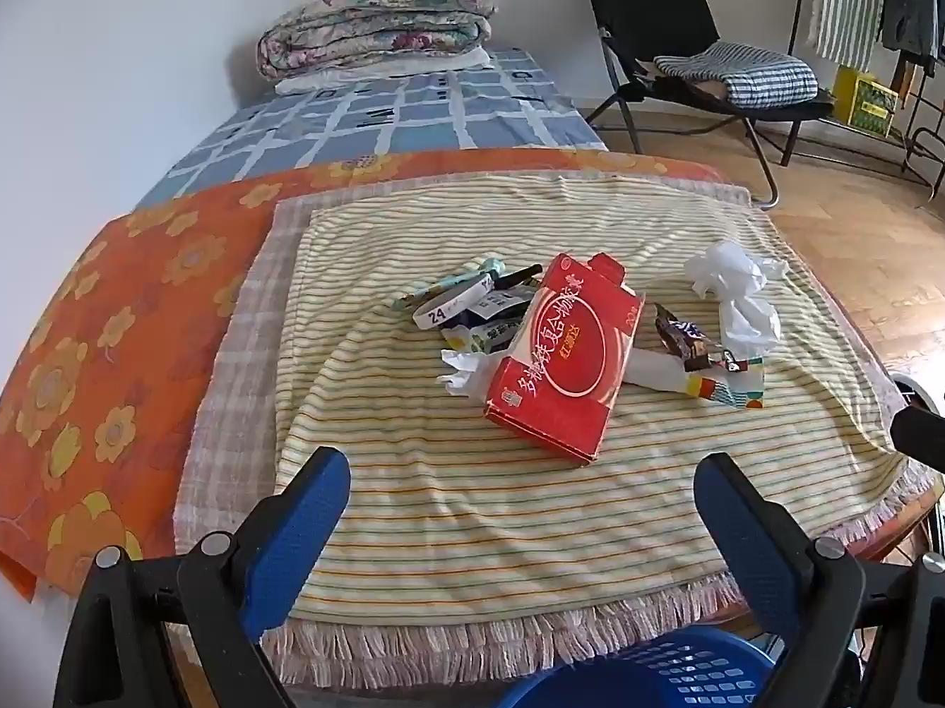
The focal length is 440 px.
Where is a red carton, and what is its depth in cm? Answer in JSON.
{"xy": [556, 385], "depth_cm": 27.7}
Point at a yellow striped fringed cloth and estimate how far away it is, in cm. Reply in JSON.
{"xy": [474, 558], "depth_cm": 23.3}
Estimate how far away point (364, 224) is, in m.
0.450
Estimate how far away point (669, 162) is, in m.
0.677
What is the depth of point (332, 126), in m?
0.811
